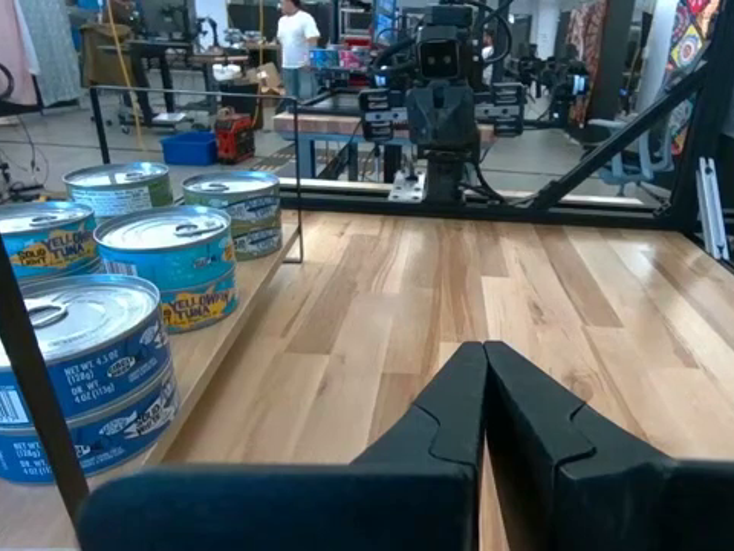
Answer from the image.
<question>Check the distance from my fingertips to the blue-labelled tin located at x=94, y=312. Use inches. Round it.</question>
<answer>8 inches</answer>
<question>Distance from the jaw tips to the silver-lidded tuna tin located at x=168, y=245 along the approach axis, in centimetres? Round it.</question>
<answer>20 centimetres</answer>
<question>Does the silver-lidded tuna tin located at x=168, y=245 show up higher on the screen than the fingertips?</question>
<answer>yes</answer>
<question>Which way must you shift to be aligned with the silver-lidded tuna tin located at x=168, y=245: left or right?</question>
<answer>left</answer>
